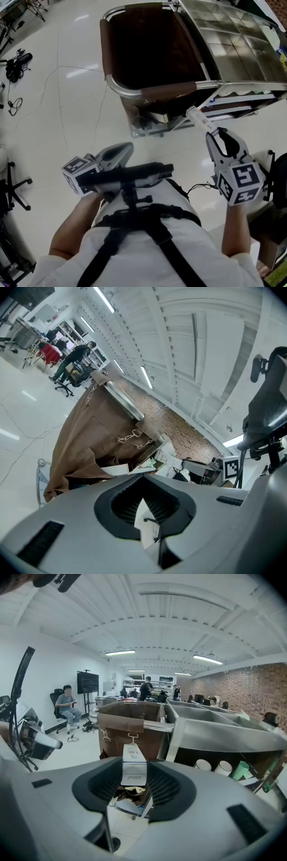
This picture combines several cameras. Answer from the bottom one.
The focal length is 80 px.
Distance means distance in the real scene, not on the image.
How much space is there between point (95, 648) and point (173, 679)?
4180 millimetres

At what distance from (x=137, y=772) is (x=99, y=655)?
15.829 ft

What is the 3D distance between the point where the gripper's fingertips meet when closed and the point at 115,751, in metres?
0.26

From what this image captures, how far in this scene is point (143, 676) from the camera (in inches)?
178.63

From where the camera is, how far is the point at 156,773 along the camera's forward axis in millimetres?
81

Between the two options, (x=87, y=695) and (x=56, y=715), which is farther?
(x=87, y=695)

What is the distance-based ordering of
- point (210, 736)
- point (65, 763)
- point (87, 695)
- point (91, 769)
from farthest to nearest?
point (87, 695) → point (65, 763) → point (210, 736) → point (91, 769)

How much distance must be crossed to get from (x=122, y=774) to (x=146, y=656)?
4654mm

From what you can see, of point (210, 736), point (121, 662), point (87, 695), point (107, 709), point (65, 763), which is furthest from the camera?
point (121, 662)

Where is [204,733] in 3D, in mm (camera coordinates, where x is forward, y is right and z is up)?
(195, 158, -41)

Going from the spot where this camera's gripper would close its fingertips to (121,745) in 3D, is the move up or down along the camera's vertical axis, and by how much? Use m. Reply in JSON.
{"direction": "down", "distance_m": 0.059}

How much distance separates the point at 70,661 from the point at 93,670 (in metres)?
1.18

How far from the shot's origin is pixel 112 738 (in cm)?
30.0

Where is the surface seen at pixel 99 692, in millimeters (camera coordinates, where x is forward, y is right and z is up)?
(3559, -2094, 1217)

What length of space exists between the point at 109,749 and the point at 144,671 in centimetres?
516.0

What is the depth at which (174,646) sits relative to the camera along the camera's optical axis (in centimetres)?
253.8

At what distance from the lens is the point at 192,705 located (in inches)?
21.74

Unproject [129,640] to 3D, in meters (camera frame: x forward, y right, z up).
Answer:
(2.347, -0.442, 2.732)

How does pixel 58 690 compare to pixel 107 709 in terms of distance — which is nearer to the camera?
pixel 107 709

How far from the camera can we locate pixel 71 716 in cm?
187.4

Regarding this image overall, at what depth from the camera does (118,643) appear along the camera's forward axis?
2.43 metres

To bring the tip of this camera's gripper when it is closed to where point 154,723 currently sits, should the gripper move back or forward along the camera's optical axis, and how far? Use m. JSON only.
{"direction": "forward", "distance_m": 0.125}

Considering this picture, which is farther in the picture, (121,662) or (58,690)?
(121,662)

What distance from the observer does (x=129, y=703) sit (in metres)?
0.65

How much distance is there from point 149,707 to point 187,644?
332.9 centimetres

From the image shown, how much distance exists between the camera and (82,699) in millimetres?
2772

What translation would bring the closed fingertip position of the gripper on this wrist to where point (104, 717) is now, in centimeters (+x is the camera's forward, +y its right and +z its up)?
(14.8, -10.9, 5.2)
